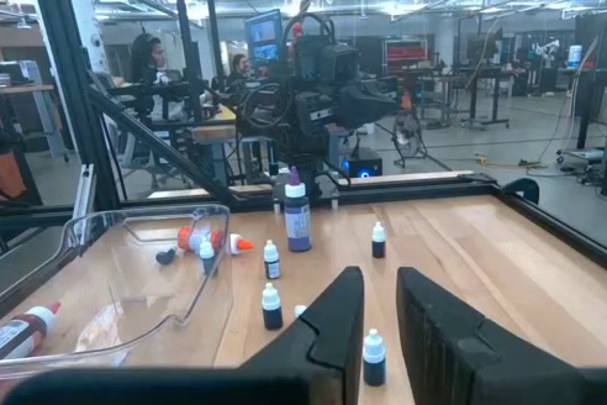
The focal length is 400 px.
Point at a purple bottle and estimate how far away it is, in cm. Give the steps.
Pixel: (296, 203)
Endpoints: (294, 167), (299, 251)
Size in the image = √((299 - 294)² + (251 - 167)²) = 84 px
Actual size ≈ 12.0 cm
Depth = focal length · actual size / size in the image = 400 · 12.0 / 84 = 57.1 cm
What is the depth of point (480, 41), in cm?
446.7
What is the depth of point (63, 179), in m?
3.640
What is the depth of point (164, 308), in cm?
45.3
